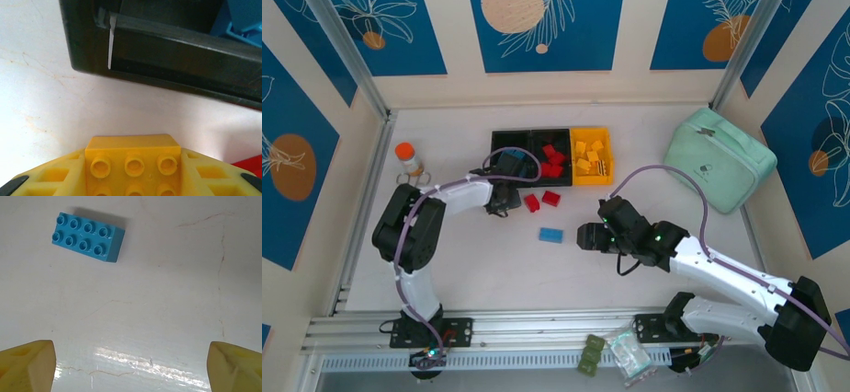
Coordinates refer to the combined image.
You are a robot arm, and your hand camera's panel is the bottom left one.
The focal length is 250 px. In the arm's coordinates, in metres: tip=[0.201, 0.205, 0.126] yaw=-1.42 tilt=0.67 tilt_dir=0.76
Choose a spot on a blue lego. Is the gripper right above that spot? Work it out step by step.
Blue lego: pixel (88, 236)
Where the gripper would land: (189, 317)
Error right in the picture: about -0.085 m
Error up in the picture: about 0.068 m
Picture right, in the arm's axes = (cos(yaw), sin(yaw)) = (cos(-1.42), sin(-1.42)) = (0.150, -0.989)
Picture up, in the arm's axes = (-sin(yaw), cos(yaw)) = (0.989, 0.150)
Move = error right * picture right + error up * picture up = -0.085 * (0.150, -0.989) + 0.068 * (0.989, 0.150) = (0.055, 0.094) m
Target = tip + move = (0.201, 0.205) + (0.055, 0.094) = (0.256, 0.299) m
Length of the move = sqrt(0.055^2 + 0.094^2) = 0.109 m
Lined up (within 0.02 m)? 0.109 >= 0.02, so no
